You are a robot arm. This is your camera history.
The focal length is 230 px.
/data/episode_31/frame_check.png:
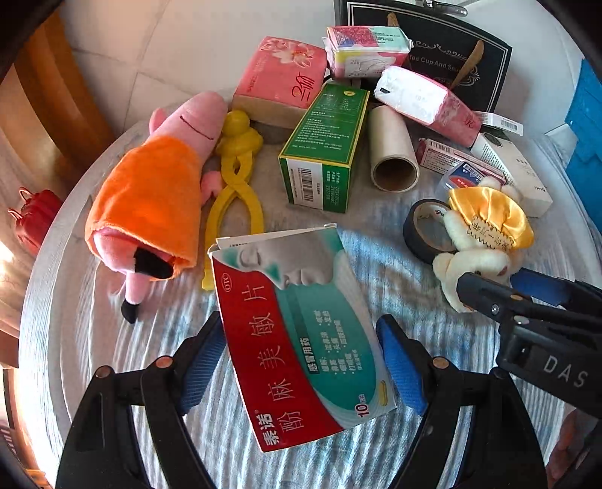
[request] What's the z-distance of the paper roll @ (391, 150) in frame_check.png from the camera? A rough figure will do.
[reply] Around 6 inches.
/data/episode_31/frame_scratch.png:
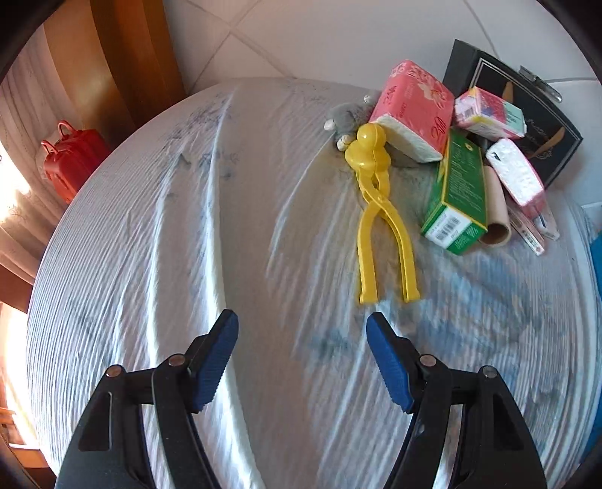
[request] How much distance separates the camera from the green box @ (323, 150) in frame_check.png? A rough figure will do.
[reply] Around 6 inches.
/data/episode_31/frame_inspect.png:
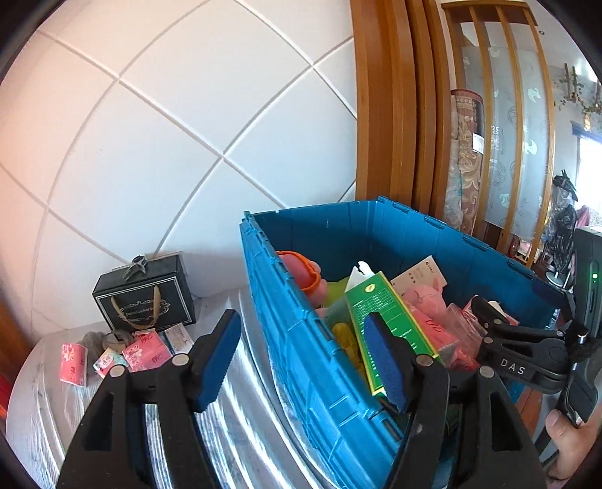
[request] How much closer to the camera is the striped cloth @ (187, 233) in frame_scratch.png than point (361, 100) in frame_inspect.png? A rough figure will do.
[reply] 15 inches.
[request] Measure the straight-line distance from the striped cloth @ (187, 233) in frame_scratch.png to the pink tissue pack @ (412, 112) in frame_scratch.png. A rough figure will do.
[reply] Around 10 inches.
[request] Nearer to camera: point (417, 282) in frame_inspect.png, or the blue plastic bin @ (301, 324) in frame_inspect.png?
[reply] The blue plastic bin @ (301, 324) in frame_inspect.png.
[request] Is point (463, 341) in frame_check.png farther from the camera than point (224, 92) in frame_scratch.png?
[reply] No.
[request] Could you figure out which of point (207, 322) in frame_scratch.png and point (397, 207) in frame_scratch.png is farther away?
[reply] Point (397, 207) in frame_scratch.png.
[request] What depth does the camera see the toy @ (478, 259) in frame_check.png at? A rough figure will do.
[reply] Around 4 inches.
